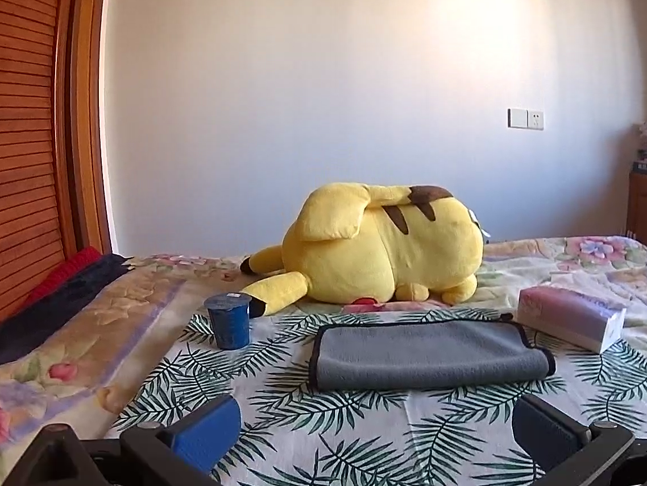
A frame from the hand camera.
**Which way must the camera pan, right or left, for the tissue pack to leave the frame without ever passing the middle?**
left

**Is the x-value of the yellow plush toy larger than that of the blue cup in the image?**
yes

**Reading the photo left to right like a line of English text, do you come to the tissue pack after or before the photo's centre?**
after

**Is it false or true that the yellow plush toy lies on the side of the blue cup opposite the left?**
true

**Would lifting the grey towel at x=429, y=355 straight up in the picture leave it on the right side of the image?**
yes

